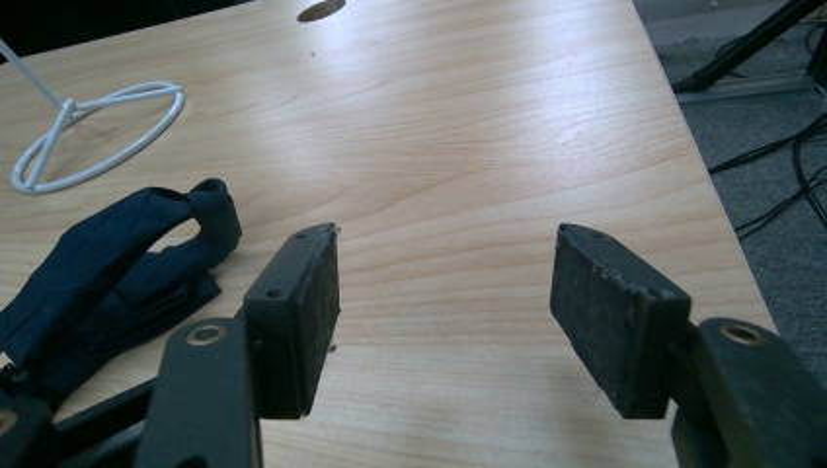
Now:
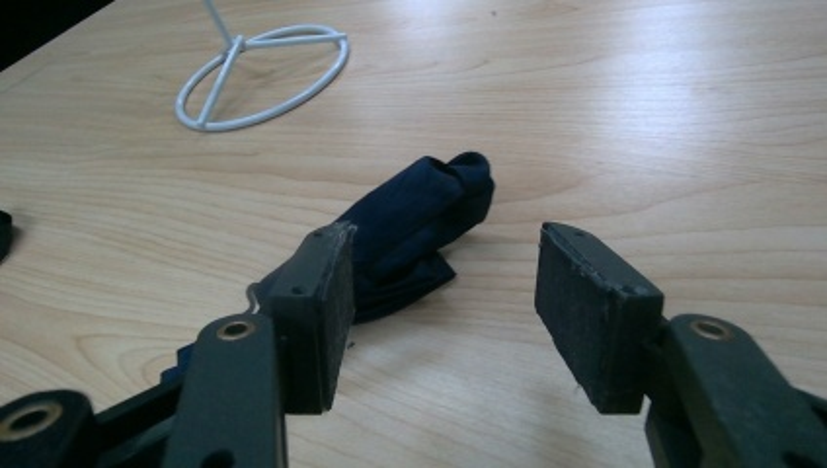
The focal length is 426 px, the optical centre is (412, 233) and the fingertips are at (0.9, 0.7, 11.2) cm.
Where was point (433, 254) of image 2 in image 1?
[202, 275]
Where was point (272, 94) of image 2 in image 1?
[106, 150]
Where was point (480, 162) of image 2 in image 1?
[220, 188]
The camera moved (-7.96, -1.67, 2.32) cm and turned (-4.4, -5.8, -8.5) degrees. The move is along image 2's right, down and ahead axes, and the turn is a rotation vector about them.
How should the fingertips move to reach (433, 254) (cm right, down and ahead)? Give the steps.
Same point in image 1: (202, 275)
Lens distortion: small
With the camera's turn undone = (202, 275) rotated by (4.4, 5.8, 8.5) degrees = (252, 214)
Disparity in x = 252 - 433 = -181 px
Pixels from centre = 252 - 412 = -160 px
Depth = (focal length * move right - pixels from centre * move ahead) / disparity = (426 * (-7.96) - (-160) * 2.32) / (-181) = (-3390.96 - (-371.2)) / (-181) = -3019.76 / (-181) = 16.7 cm
Right of the camera = (x - centre x) * depth / focal length = (433 - 412) * 16.7 / 426 = 0.8 cm
Down from the camera = (y - centre y) * depth / focal length = (254 - 233) * 16.7 / 426 = 0.8 cm
Offset = (right, down, depth) - fingertips = (0.8, 0.8, 16.7) - (0.9, 0.7, 11.2) = (-0.1, 0.1, 5.5) cm
Is that point where the fingertips would close? no
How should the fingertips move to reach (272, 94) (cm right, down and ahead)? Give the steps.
Same point in image 1: (106, 150)
Lens distortion: small
With the camera's turn undone = (106, 150) rotated by (4.4, 5.8, 8.5) degrees = (178, 82)
Disparity in x = 178 - 272 = -94 px
Pixels from centre = 178 - 412 = -234 px
Depth = (focal length * move right - pixels from centre * move ahead) / disparity = (426 * (-7.96) - (-234) * 2.32) / (-94) = (-3390.96 - (-542.88)) / (-94) = -2848.08 / (-94) = 30.3 cm
Right of the camera: about -10.1 cm
Down from the camera: about -10.0 cm
Offset = (right, down, depth) - fingertips = (-10.1, -10.0, 30.3) - (0.9, 0.7, 11.2) = (-11.0, -10.7, 19.1) cm
Is that point where the fingertips would close? no
